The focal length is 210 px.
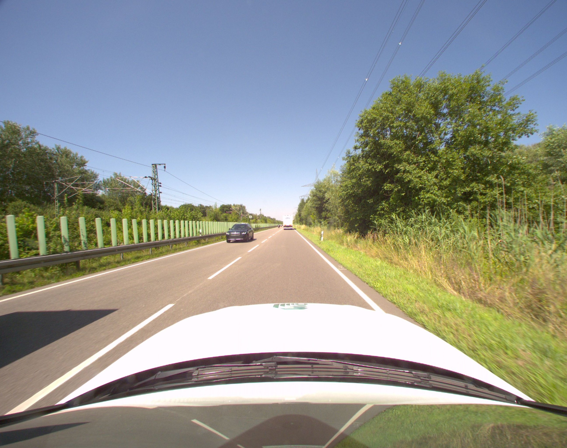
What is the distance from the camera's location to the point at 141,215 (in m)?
16.6

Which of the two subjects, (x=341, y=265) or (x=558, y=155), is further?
(x=558, y=155)

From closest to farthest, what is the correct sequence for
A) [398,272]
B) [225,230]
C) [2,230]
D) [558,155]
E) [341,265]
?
[2,230] → [398,272] → [341,265] → [558,155] → [225,230]

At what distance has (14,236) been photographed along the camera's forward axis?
9.87 feet

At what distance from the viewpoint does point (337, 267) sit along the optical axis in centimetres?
735

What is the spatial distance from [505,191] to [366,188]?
6.64 meters

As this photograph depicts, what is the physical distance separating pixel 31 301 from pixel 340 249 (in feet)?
33.6

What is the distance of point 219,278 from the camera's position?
6110 millimetres

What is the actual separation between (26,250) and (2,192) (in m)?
0.84

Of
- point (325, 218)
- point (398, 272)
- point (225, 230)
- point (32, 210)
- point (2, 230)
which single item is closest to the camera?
point (2, 230)

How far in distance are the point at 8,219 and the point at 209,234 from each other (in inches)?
699

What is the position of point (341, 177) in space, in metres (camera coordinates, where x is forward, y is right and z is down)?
(19.82, 5.01, -4.19)

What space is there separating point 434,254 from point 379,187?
7875mm

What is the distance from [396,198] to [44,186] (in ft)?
41.0

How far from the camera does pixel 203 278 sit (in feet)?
20.1

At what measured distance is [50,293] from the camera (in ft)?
11.3

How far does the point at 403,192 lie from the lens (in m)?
13.4

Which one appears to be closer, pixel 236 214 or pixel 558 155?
pixel 558 155

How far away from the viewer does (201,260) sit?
921 cm

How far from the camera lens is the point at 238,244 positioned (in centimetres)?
1657

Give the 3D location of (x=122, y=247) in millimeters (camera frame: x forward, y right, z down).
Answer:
(9226, -7175, 1050)

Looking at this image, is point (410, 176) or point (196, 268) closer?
point (196, 268)

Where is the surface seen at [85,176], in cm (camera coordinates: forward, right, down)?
(4656, -4437, -994)
